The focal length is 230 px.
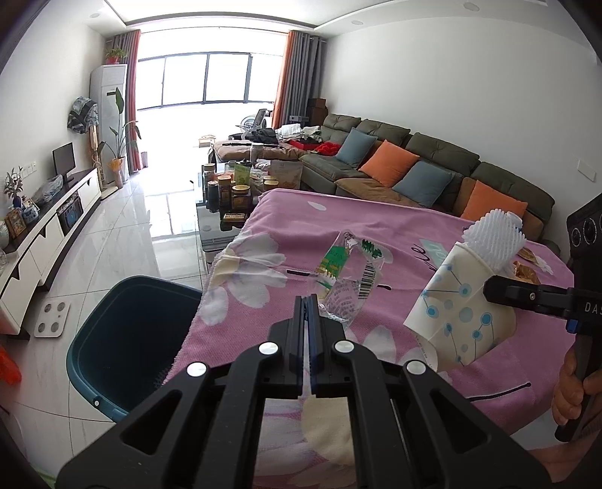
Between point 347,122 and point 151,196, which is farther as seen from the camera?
point 347,122

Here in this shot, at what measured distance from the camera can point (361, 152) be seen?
2.090 meters

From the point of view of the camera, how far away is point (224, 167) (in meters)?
1.543

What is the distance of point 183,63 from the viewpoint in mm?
3041

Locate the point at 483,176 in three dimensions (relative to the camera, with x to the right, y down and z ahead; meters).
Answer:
(1.326, -0.479, 1.276)

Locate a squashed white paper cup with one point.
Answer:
(459,319)

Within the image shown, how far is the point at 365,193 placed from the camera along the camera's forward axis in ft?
5.132

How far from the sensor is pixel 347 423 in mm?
121

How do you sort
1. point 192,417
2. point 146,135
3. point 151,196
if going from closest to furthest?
point 192,417
point 151,196
point 146,135

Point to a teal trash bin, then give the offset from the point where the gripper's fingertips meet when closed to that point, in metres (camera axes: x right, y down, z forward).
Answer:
(131,346), offset (-0.242, 0.113, 0.102)

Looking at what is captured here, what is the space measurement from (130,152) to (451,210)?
3884 millimetres

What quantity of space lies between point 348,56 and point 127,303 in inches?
145.99

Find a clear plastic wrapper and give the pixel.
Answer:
(348, 274)

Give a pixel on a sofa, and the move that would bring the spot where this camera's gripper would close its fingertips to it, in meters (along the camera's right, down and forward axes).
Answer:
[414,165], offset (0.885, -0.643, 1.498)

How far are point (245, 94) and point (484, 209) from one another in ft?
15.477

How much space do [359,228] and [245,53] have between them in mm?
5095

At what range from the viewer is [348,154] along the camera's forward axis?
7.218 ft

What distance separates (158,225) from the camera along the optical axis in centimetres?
165.4

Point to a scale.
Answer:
(53, 319)

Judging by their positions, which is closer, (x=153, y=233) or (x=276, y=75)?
(x=153, y=233)

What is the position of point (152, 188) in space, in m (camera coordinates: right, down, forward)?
(-1.806, -0.637, 2.289)

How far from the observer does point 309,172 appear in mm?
2205

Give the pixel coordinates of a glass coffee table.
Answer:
(214, 220)
